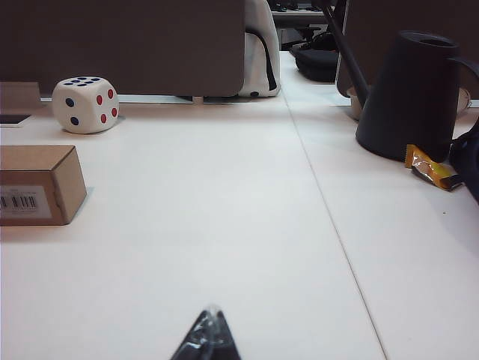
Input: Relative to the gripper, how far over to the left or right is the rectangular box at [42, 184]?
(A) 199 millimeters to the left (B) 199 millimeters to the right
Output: A
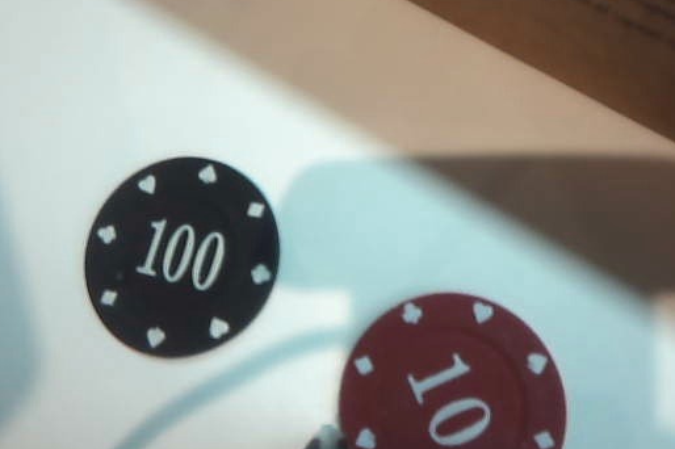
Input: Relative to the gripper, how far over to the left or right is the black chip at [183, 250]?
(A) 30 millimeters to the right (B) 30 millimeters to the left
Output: B
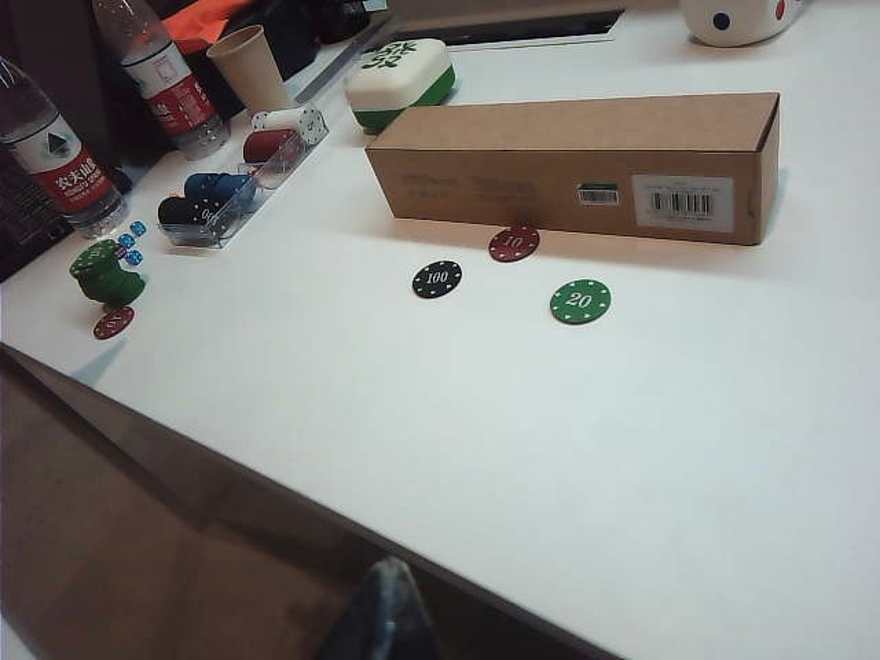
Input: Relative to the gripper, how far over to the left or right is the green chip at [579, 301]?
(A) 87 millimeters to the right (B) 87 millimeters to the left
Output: A
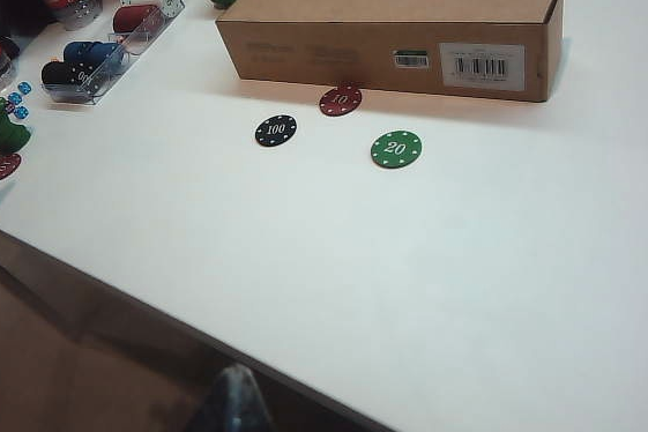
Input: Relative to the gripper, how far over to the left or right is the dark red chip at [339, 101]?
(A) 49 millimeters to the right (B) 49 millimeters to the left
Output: A
